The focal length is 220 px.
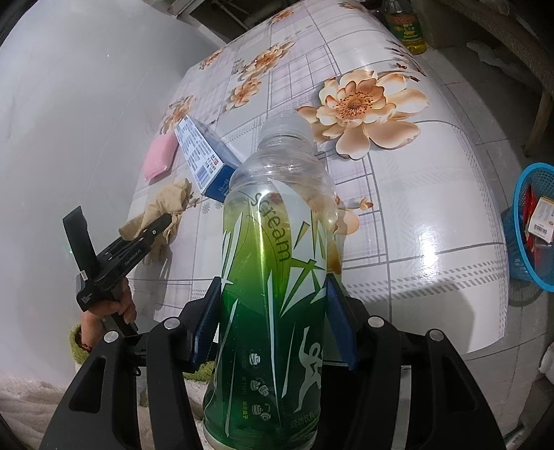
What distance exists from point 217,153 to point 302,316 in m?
0.16

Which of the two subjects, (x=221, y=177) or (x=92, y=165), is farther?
(x=92, y=165)

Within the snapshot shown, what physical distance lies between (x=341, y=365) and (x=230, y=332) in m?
0.08

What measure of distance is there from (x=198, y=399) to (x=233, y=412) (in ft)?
0.56

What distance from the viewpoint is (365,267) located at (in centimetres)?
12.5

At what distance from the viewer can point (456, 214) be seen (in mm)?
98

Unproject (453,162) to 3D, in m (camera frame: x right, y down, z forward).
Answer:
(0.118, -0.042, 0.106)

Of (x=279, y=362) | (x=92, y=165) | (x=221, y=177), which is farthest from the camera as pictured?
(x=92, y=165)

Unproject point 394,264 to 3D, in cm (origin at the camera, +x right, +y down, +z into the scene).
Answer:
(6.9, 2.3, 11.4)

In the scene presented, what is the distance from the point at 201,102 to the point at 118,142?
253 millimetres

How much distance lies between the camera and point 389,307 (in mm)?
108

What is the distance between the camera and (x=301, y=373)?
0.08m

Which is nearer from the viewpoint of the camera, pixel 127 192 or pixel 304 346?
pixel 304 346

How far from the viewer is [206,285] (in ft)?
0.68

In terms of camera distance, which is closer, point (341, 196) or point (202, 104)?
point (341, 196)

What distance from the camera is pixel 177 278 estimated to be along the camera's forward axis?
0.795ft

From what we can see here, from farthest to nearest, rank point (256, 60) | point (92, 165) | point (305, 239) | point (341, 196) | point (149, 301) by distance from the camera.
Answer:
point (92, 165), point (256, 60), point (149, 301), point (341, 196), point (305, 239)

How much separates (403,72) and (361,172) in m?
0.12

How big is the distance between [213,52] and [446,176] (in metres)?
1.18

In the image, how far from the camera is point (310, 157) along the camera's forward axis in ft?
0.40

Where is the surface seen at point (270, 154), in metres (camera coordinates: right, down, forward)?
(-0.004, -0.039, 0.116)

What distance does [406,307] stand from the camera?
0.334 feet

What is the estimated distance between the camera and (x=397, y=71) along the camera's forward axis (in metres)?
0.14
